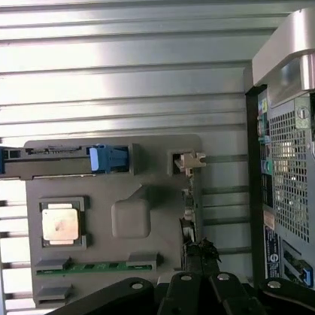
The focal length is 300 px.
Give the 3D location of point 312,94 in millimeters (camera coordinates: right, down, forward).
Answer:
(116, -48, 213)

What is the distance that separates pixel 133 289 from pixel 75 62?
34.1cm

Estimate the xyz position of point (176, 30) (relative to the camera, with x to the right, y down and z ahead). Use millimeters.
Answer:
(24, -158, 372)

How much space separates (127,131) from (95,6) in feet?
0.529

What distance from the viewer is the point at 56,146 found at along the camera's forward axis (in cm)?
23.2

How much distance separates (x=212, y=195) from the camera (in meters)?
0.372

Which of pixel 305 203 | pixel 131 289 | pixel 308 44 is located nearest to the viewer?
pixel 131 289

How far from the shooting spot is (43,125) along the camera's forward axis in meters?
0.387

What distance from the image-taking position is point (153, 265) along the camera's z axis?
34.8cm

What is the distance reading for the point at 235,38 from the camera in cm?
36.6

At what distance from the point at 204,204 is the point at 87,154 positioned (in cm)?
19.7

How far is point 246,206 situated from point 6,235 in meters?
0.309

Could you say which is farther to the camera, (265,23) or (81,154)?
(265,23)

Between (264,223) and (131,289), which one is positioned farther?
(264,223)

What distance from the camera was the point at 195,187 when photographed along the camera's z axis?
0.983 feet

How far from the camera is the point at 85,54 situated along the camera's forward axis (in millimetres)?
382

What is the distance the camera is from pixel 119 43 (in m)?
0.378
